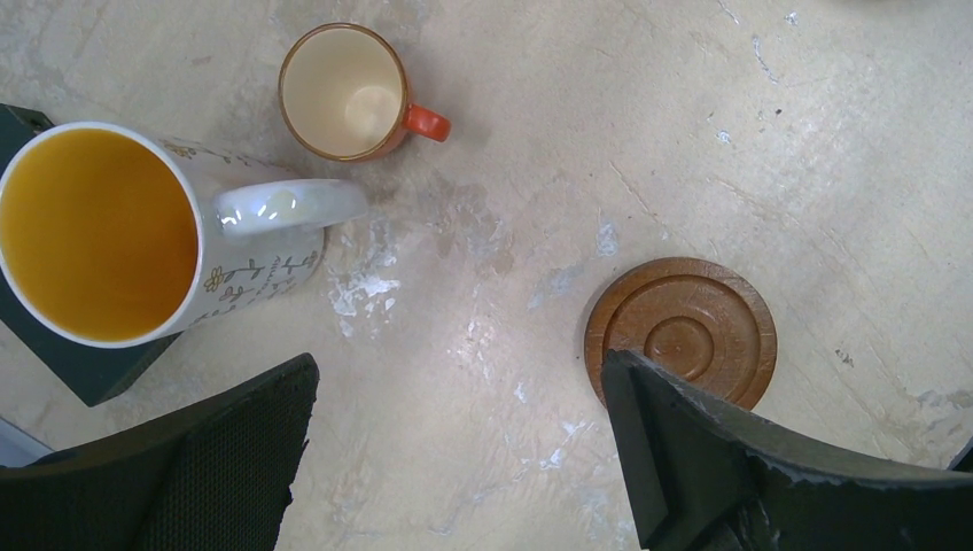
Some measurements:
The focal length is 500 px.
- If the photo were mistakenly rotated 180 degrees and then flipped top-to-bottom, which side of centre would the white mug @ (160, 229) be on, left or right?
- right
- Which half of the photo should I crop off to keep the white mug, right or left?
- right
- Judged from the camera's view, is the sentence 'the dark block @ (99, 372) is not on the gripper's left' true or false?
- false
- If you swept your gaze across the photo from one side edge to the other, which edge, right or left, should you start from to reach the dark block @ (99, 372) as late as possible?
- right
